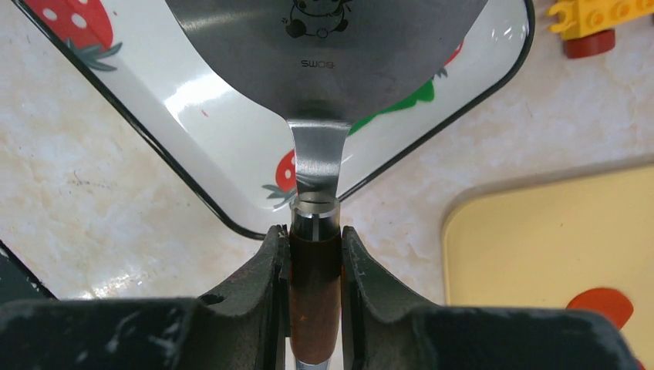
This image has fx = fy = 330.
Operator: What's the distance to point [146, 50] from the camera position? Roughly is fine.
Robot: 23 cm.
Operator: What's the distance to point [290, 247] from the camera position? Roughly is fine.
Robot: 11 cm.
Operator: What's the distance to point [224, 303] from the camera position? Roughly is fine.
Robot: 7 cm.
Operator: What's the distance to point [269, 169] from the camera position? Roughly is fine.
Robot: 26 cm.
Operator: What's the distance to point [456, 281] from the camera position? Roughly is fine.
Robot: 30 cm.
